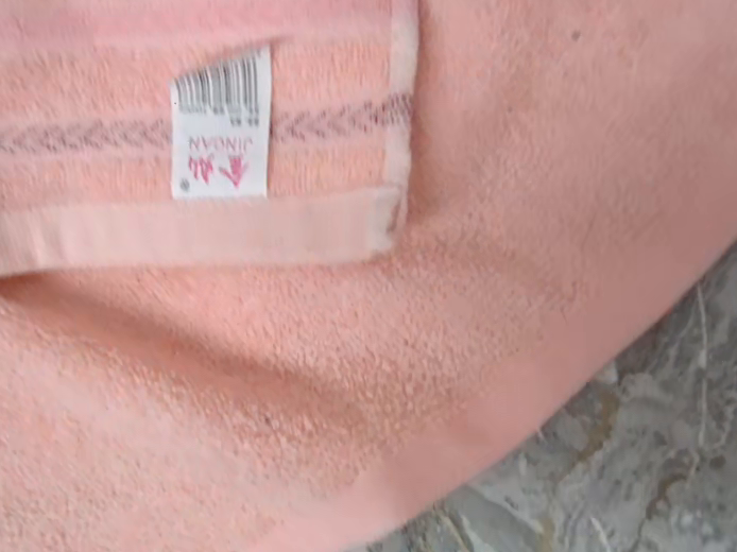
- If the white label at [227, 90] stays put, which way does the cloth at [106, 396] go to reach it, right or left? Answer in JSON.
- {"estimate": "right"}
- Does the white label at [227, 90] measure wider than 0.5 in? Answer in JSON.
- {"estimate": true}
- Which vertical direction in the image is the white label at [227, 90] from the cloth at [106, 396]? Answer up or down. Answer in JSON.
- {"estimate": "up"}
